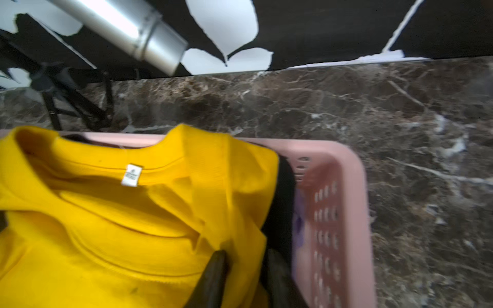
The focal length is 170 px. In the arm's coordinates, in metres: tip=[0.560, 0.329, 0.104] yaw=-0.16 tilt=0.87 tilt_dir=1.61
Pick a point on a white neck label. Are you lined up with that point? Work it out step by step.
White neck label: at (131, 175)
Spot straight below the gripper: (245, 255)
Offset right in the picture ≈ -0.097 m
Offset up in the picture ≈ 0.050 m
Picture right, in the arm's axes = (cos(yaw), sin(yaw)) = (cos(-0.16), sin(-0.16)) = (0.987, -0.159)
Picture up, in the arm's axes = (-sin(yaw), cos(yaw)) = (0.159, 0.987)
Move = offset right * picture right + offset up * picture up = -0.097 * (0.987, -0.159) + 0.050 * (0.159, 0.987) = (-0.088, 0.065) m
New position = tip + move = (0.560, 0.329) + (-0.088, 0.065) = (0.472, 0.394) m
Length of the move = sqrt((-0.088)^2 + 0.065^2) = 0.109 m
Lined up (within 0.02 m)? 0.109 >= 0.02, so no
